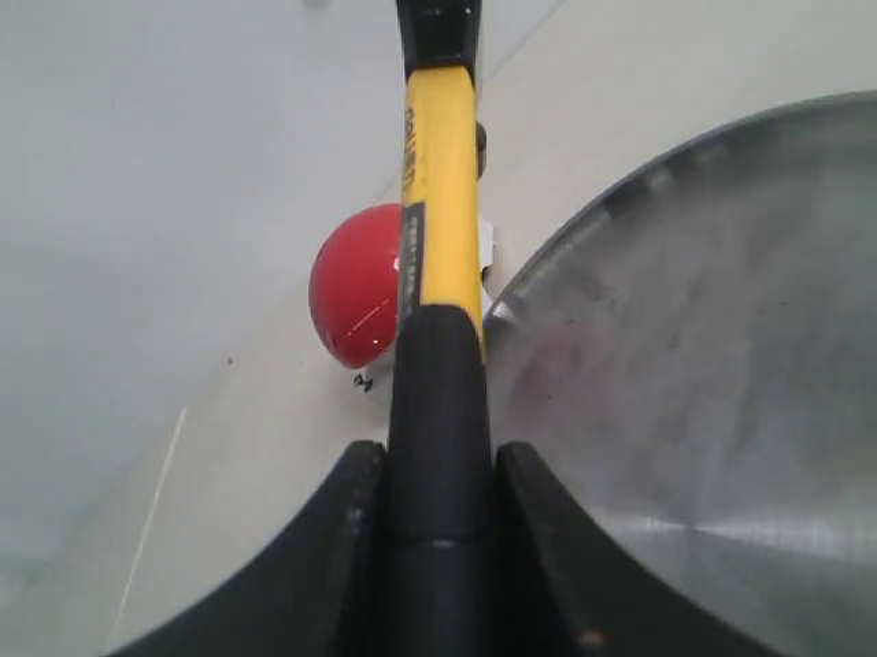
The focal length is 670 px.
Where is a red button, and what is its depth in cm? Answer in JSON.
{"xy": [354, 288], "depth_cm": 32.6}
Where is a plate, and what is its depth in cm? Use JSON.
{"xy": [713, 344], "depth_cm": 21.6}
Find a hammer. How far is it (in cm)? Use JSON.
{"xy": [441, 205], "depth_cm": 12.7}
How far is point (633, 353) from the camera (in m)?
0.24
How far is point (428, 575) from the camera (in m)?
0.08
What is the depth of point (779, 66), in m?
0.26
